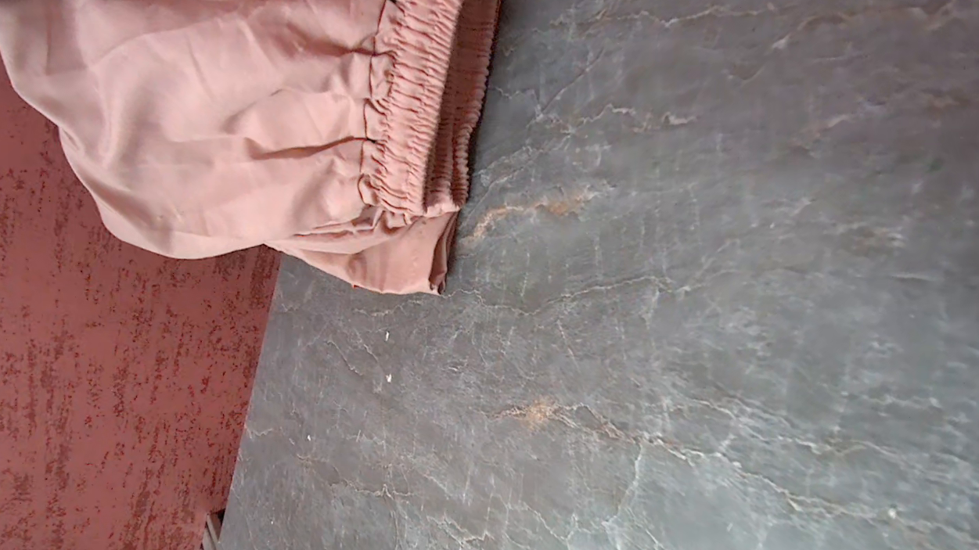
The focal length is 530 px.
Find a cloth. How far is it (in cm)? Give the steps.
Position in the image: (246, 42)
Endpoints: (18, 91), (483, 91)
Apparent size = 483 - 18 = 465 px
Physical size: about 24.4 cm
Depth = focal length * physical size / apparent size = 530 * 24.4 / 465 = 27.8 cm
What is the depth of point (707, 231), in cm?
21.2
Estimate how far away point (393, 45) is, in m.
0.279
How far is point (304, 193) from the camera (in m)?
0.307
